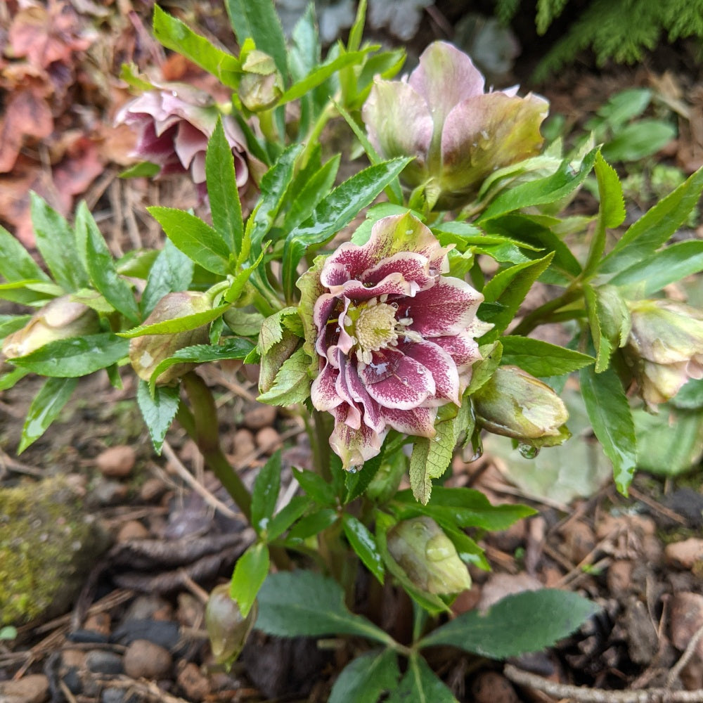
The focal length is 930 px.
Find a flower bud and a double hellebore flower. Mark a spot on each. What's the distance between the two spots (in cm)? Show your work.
Flower bud: at (521, 408), depth ≈ 23.4 cm
Double hellebore flower: at (389, 337), depth ≈ 23.3 cm
Difference in the image plane ≈ 3.8 cm
Depth difference = 23.4 - 23.3 = 0.1 cm
Total distance = sqrt(difference in the image plane^2 + depth difference^2) = sqrt(3.8^2 + 0.1^2) = 3.8 cm
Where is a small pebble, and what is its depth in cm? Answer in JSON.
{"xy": [146, 660], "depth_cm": 33.7}
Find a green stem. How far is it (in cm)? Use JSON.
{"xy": [210, 439], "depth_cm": 29.1}
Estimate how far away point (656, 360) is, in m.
0.247
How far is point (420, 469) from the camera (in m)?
0.229
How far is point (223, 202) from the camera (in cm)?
24.6
